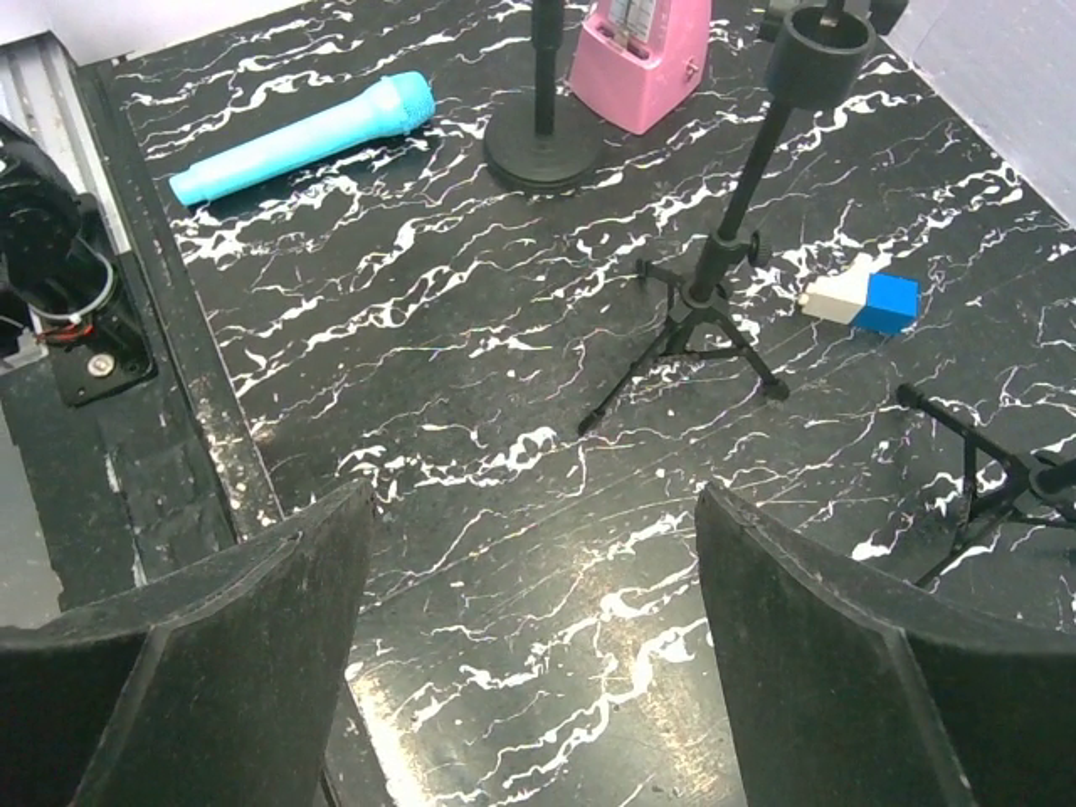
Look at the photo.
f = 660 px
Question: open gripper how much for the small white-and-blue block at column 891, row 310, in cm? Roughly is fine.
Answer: About 4 centimeters

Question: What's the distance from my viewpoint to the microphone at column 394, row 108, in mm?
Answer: About 568 millimeters

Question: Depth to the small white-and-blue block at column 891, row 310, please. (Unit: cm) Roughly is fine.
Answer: About 50 centimeters

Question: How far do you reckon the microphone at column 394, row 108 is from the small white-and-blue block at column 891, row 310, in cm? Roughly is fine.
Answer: About 44 centimeters

